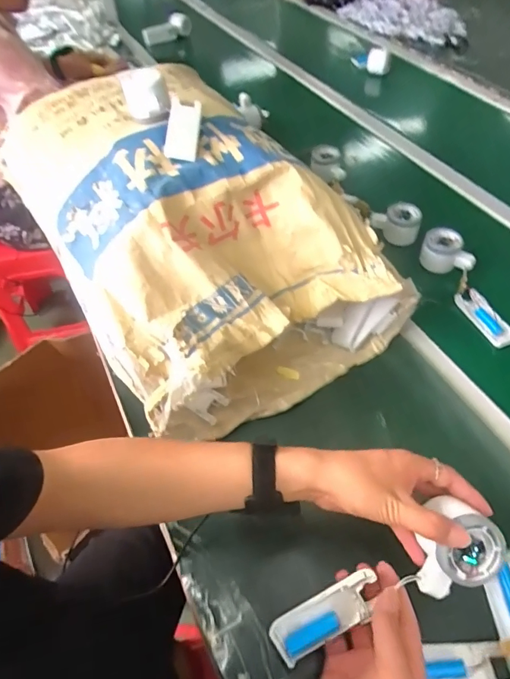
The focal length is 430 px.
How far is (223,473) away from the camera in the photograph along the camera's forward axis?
385 millimetres

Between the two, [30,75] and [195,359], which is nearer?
[195,359]

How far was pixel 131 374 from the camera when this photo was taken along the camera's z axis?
519 millimetres

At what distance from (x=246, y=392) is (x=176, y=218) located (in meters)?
0.253

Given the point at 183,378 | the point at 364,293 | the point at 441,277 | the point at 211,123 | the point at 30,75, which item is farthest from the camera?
the point at 30,75

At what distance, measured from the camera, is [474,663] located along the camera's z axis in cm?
40.1

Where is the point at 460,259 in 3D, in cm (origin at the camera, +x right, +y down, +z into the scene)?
(34.3, -13.4, 71.7)

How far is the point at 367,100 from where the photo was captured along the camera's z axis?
4.709 feet

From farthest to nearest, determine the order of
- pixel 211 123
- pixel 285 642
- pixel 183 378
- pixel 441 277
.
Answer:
pixel 441 277
pixel 211 123
pixel 183 378
pixel 285 642

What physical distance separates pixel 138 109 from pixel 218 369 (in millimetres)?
434

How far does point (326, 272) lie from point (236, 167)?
187 mm

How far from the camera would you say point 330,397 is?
0.589 metres

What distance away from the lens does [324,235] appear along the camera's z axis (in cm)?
57.0

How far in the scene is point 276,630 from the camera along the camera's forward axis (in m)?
0.381

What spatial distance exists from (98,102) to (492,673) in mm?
917

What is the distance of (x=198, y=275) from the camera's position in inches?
20.78

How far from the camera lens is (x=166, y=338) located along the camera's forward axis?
520mm

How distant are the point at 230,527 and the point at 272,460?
0.572 ft

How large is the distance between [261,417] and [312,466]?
200 mm

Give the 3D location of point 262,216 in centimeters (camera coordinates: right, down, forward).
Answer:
(1.0, -16.9, 59.0)

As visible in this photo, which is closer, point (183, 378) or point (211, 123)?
point (183, 378)

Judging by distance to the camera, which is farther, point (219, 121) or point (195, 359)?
point (219, 121)

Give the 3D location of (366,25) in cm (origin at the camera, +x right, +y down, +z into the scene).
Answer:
(42.5, -120.0, 163.2)
